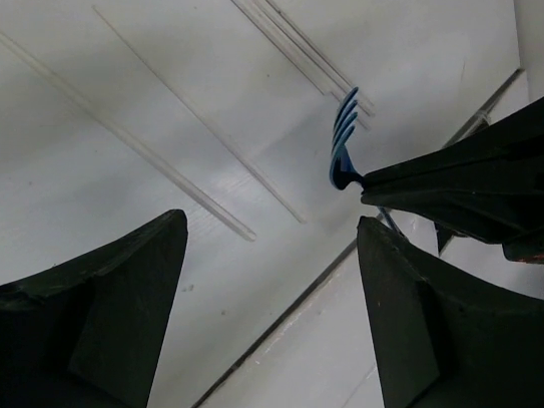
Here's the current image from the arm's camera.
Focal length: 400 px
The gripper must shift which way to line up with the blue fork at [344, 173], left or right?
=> right
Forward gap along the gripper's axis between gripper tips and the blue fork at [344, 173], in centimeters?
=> 3.2cm
